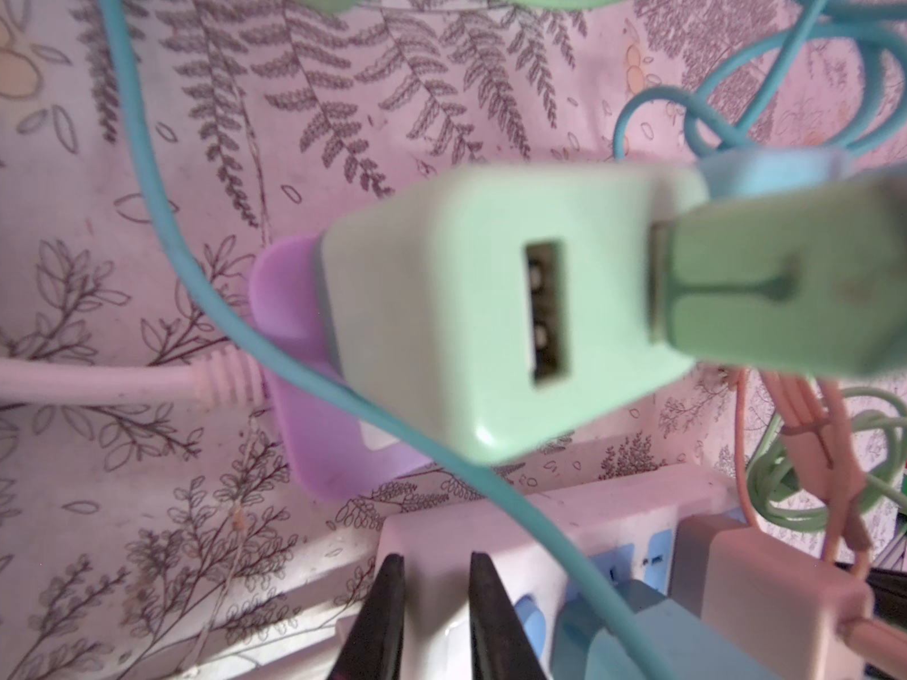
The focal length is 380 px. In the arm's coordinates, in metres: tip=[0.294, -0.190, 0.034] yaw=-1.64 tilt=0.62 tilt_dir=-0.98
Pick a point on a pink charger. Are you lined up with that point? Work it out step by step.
Pink charger: at (347, 457)
Going straight down, the gripper lands at: (434, 575)
Error right in the picture ≈ -0.022 m
Error up in the picture ≈ 0.034 m
Picture right, in the arm's axes = (cos(yaw), sin(yaw)) = (cos(-1.64), sin(-1.64)) = (-0.069, -0.998)
Picture up, in the arm's axes = (-sin(yaw), cos(yaw)) = (0.998, -0.069)
Move = error right × picture right + error up × picture up = -0.022 × (-0.069, -0.998) + 0.034 × (0.998, -0.069) = (0.035, 0.020) m
Goal = tip + move = (0.294, -0.190) + (0.035, 0.020) = (0.329, -0.170) m
Length of the move = √(0.035² + 0.020²) = 0.040 m
Lined up (within 0.02 m)? 0.040 ≥ 0.02, so no
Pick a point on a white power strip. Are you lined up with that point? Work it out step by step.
White power strip: at (619, 515)
Going straight down, the gripper lands at: (434, 575)
Error right in the picture ≈ 0.071 m
Error up in the picture ≈ -0.004 m
Picture right, in the arm's axes = (cos(yaw), sin(yaw)) = (cos(-1.64), sin(-1.64)) = (-0.069, -0.998)
Picture up, in the arm's axes = (-sin(yaw), cos(yaw)) = (0.998, -0.069)
Move = error right × picture right + error up × picture up = 0.071 × (-0.069, -0.998) + (-0.004) × (0.998, -0.069) = (-0.009, -0.071) m
Goal = tip + move = (0.294, -0.190) + (-0.009, -0.071) = (0.285, -0.261) m
Length of the move = √((-0.009)² + (-0.071)²) = 0.072 m
Lined up (within 0.02 m)? 0.072 ≥ 0.02, so no
